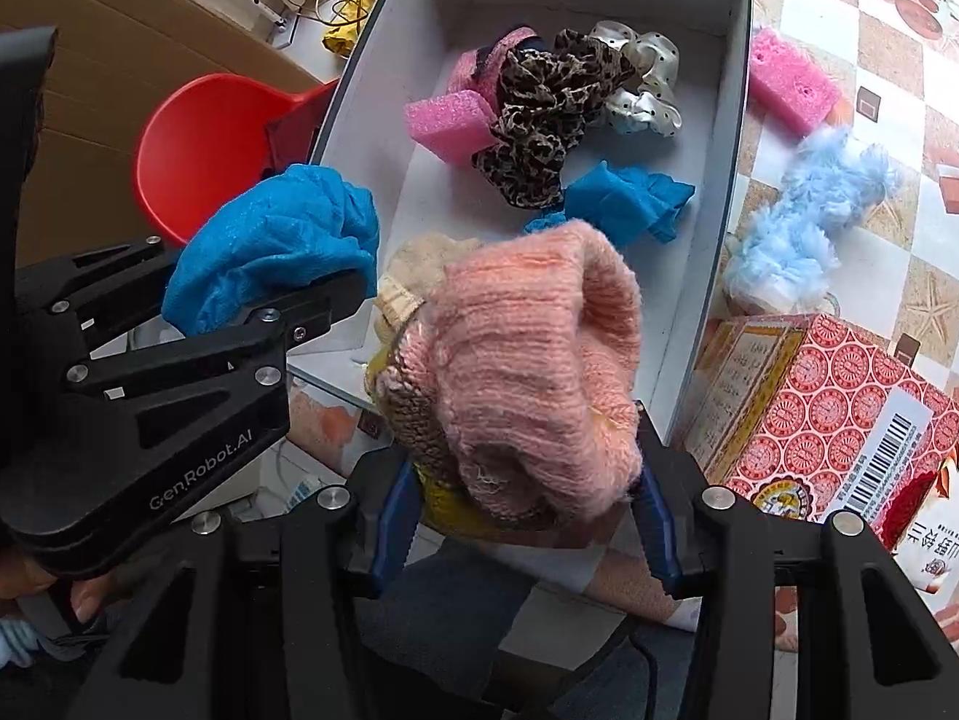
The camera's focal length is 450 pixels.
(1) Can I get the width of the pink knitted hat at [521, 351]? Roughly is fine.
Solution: 2 in
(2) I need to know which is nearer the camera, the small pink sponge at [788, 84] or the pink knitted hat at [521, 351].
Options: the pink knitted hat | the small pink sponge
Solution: the pink knitted hat
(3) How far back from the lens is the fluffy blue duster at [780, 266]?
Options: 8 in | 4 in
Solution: 8 in
